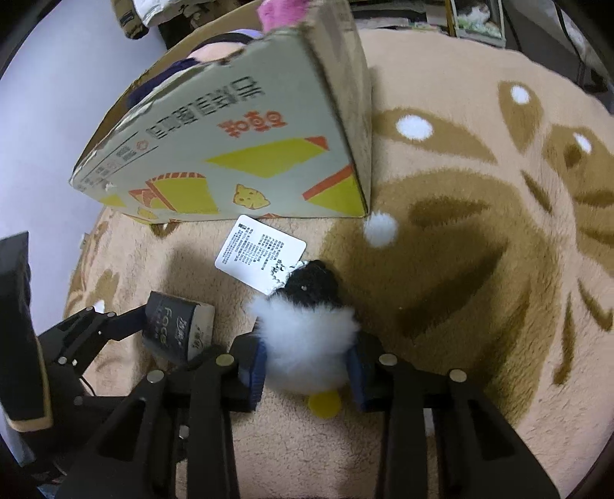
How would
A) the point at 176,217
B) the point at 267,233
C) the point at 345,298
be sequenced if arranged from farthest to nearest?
the point at 176,217 → the point at 267,233 → the point at 345,298

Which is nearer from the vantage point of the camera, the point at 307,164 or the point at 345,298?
the point at 307,164

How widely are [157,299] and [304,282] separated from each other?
0.116 m

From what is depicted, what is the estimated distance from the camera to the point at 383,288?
117mm

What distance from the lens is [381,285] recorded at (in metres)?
0.118

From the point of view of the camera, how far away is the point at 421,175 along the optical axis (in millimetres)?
127

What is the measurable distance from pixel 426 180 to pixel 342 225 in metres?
0.060

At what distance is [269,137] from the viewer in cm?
8.0

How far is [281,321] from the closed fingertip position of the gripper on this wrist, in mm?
33

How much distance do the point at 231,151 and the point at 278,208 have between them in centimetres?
5.5

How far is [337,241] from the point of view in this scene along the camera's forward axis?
0.136m

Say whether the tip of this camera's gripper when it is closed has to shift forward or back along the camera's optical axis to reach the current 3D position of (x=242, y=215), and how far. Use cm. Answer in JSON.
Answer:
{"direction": "forward", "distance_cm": 2.7}

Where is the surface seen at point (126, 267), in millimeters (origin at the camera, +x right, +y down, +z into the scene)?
(-210, 15, 219)

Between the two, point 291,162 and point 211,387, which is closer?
point 211,387

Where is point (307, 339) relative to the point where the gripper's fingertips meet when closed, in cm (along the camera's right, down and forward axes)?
(-0.1, -0.1, -3.5)

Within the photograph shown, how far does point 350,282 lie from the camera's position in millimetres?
125

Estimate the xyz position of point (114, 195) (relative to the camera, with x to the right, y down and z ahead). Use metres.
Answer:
(-0.160, -0.049, 0.145)

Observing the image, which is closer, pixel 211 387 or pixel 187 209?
pixel 211 387

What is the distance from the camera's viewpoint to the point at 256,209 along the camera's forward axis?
145 mm

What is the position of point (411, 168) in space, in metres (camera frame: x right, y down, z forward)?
(0.066, -0.054, 0.131)

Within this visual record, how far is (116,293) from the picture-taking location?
0.211 meters

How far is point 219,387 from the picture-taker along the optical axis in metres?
0.062

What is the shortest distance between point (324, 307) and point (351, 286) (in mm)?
28

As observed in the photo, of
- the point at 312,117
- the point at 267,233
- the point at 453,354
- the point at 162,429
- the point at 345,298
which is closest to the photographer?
the point at 162,429

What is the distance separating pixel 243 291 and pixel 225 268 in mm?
19

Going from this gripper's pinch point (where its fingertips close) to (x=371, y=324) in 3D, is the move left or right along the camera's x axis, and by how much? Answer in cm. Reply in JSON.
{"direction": "right", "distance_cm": 3.2}

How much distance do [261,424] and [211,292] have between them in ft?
0.317
